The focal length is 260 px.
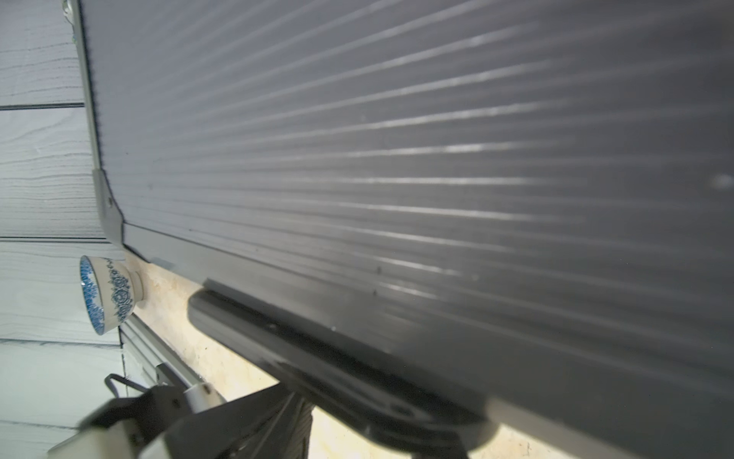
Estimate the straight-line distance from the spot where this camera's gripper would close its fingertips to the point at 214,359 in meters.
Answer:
0.299

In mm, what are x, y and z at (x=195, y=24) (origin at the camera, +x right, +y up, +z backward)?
(-46, 55, -71)

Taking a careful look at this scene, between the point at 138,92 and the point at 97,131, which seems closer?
the point at 138,92

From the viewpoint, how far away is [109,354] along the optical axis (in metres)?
0.475

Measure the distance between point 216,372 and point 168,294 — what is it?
0.137 meters

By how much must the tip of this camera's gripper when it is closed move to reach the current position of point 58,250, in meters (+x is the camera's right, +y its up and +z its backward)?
(-0.509, 0.032, -0.333)

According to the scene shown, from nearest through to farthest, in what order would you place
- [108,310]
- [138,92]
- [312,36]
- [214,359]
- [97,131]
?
1. [312,36]
2. [138,92]
3. [97,131]
4. [214,359]
5. [108,310]

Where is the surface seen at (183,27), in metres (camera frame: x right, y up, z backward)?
(-0.052, 0.057, -0.074)

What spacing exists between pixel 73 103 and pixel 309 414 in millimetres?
595

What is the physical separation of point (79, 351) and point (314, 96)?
0.684m

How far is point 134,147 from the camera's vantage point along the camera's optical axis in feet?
0.336

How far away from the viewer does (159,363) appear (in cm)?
39.8

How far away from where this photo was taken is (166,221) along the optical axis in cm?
9.3

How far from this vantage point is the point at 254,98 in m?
0.061

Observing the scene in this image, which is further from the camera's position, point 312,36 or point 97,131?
point 97,131

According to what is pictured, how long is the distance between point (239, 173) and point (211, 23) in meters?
0.038

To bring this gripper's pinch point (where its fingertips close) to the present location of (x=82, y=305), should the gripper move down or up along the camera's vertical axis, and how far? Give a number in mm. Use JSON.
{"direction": "down", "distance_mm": 58}

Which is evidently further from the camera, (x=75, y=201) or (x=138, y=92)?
(x=75, y=201)

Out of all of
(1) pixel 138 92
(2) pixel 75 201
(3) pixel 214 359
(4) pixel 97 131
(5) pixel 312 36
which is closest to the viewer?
(5) pixel 312 36

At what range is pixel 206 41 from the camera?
0.069 meters

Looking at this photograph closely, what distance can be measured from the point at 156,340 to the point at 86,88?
1.358ft

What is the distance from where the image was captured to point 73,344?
0.458 meters

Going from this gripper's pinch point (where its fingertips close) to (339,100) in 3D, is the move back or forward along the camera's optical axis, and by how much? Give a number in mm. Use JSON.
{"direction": "back", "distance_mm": 45}

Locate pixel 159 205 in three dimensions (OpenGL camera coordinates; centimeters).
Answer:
(-7.4, 1.1, -9.4)

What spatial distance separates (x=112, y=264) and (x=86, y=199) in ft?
0.460

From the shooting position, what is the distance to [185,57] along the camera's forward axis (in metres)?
0.075

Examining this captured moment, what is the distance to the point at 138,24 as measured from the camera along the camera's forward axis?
8.8 cm
